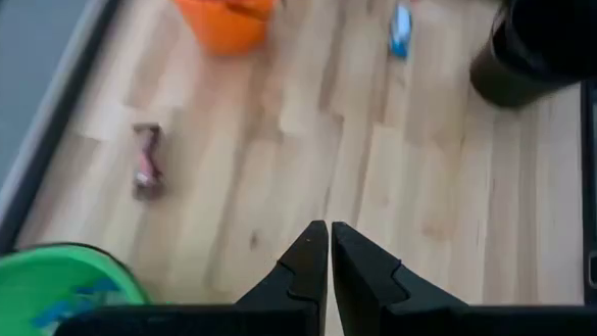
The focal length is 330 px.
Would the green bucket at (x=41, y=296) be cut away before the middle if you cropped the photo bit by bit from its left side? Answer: yes
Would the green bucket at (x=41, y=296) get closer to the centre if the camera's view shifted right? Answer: no
